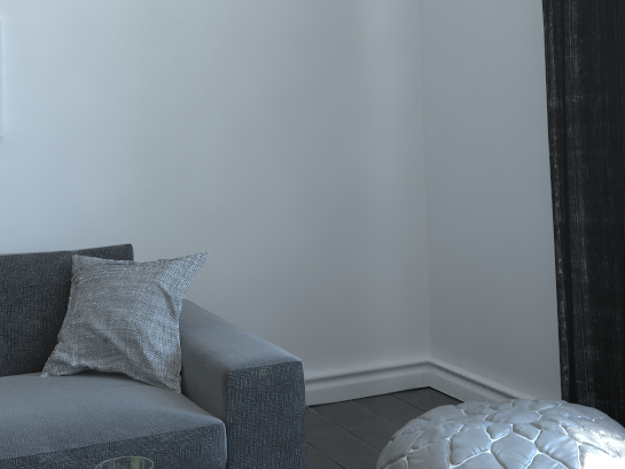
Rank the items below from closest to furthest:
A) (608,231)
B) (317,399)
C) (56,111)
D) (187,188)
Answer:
(608,231) → (56,111) → (187,188) → (317,399)

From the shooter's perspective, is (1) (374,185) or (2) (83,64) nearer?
(2) (83,64)

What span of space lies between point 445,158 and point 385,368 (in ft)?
2.84

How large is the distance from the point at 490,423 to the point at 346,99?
179 cm

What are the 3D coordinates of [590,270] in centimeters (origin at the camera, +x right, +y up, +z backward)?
(82, -10, -304)

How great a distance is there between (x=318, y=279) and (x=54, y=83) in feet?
4.14

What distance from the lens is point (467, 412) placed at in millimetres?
2696

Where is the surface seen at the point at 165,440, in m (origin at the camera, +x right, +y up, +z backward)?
(-0.35, -0.49, -2.56)

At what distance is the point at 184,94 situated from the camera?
3704mm

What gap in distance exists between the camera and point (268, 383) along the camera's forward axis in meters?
2.69

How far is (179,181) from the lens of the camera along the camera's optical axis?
373cm

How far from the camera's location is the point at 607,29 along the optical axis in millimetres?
2863

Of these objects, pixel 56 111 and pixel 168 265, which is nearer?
pixel 168 265

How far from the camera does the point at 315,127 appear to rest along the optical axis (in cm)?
394

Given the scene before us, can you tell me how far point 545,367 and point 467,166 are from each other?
0.80 m

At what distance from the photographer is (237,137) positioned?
12.5 ft

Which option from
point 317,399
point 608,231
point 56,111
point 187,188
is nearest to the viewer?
point 608,231

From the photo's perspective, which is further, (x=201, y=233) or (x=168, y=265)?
(x=201, y=233)

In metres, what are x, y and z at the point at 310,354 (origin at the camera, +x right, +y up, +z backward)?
(-0.01, -0.45, -4.02)

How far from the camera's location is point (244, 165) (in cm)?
383

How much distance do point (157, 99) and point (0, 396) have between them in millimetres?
1275

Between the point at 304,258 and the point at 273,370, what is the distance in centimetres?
131

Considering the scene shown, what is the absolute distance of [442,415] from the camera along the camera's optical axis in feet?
8.83
